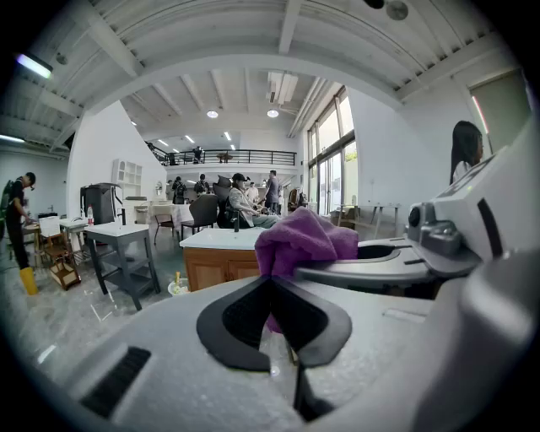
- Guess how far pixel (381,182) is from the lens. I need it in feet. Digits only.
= 6.1
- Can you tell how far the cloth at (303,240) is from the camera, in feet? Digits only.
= 0.3
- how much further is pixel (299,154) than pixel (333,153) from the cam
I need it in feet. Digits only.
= 7.4
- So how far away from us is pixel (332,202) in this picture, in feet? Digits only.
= 13.6
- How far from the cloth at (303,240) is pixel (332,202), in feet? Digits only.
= 15.0
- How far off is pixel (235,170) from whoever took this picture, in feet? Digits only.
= 20.4
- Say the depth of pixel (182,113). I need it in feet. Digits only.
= 15.2
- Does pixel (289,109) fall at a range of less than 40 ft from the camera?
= yes
